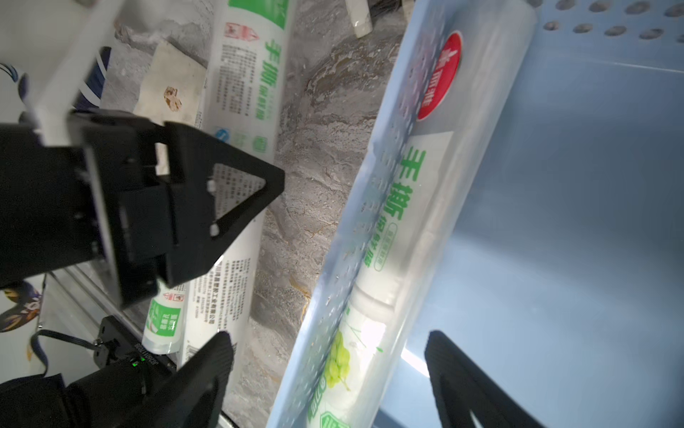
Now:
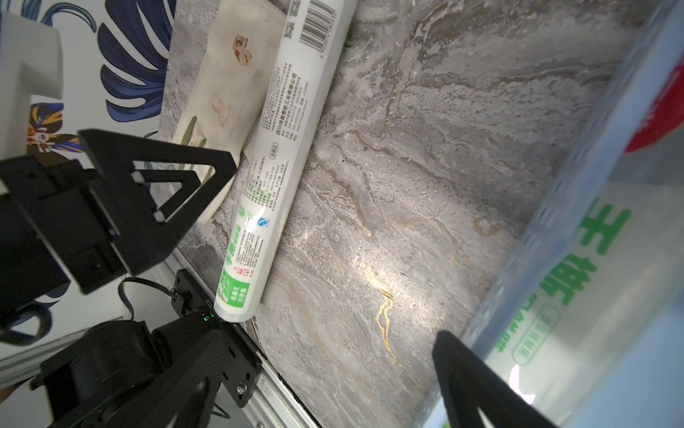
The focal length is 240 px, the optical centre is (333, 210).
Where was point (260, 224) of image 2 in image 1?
hidden
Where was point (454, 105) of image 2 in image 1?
[338, 136]
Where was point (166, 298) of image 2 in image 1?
[86, 354]
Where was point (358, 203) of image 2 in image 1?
[278, 219]
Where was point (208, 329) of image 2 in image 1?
[137, 373]
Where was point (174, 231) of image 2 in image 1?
moved
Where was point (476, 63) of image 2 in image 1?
[348, 107]
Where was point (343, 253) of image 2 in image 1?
[269, 265]
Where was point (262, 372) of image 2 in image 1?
hidden
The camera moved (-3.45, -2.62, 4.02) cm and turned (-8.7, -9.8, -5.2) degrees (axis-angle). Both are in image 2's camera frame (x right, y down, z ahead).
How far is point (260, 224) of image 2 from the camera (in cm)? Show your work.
Match in image 1: hidden, so can't triangulate
Depth ≈ 22.1 cm
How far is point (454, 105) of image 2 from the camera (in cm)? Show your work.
Match in image 1: (338, 136)
Lens distortion: small
Corrected for the turn = (338, 136) rotated by (8.7, 9.8, 5.2) degrees = (390, 94)
Disparity in x = 390 − 454 = -64 px
Pixels from centre = 390 − 333 = 57 px
Depth = (focal length × move right − pixels from centre × move ahead) / disparity = (240 × (-3.45) − 57 × 4.02) / (-64) = (-828 − 229.14) / (-64) = -1057.14 / (-64) = 16.5 cm
